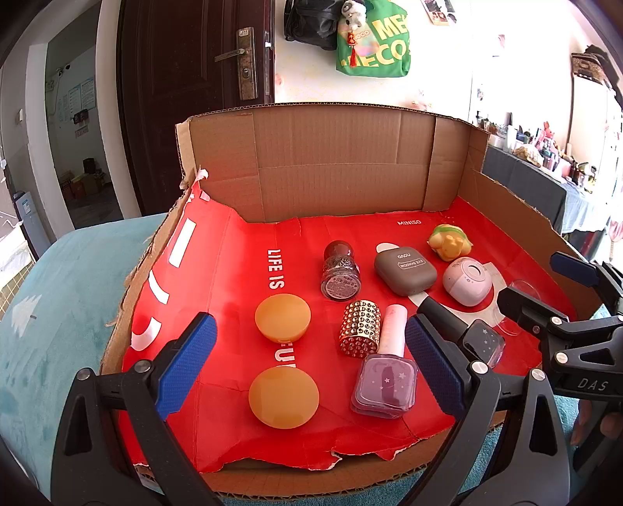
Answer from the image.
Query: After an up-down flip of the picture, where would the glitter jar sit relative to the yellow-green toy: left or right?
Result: left
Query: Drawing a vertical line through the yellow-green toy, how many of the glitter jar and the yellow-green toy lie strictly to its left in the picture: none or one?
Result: one
